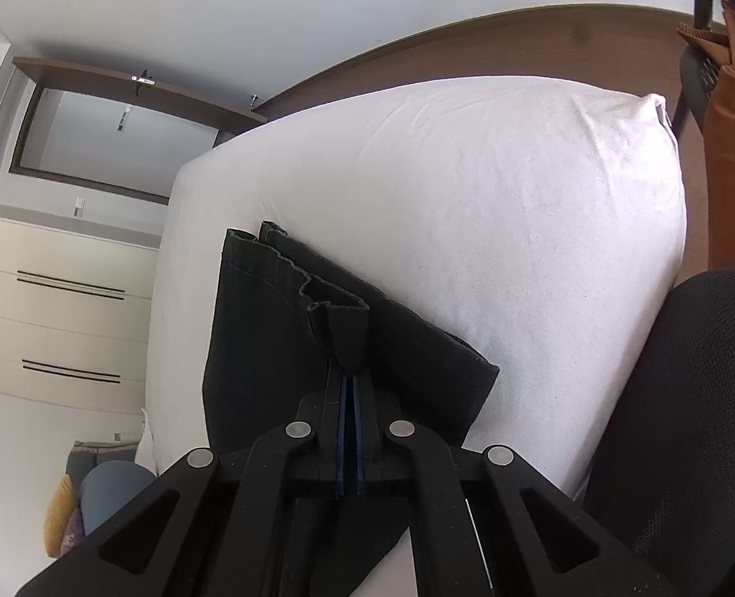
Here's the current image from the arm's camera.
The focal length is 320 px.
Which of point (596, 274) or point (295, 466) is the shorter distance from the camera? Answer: point (295, 466)
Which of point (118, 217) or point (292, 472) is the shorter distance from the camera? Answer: point (292, 472)
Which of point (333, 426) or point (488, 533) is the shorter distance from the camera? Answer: point (488, 533)
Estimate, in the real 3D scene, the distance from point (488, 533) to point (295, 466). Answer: 4.8 centimetres
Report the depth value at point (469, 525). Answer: 4.5 centimetres
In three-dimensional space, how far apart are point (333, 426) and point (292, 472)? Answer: 1.9 centimetres
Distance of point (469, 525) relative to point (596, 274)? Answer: 9.0 centimetres
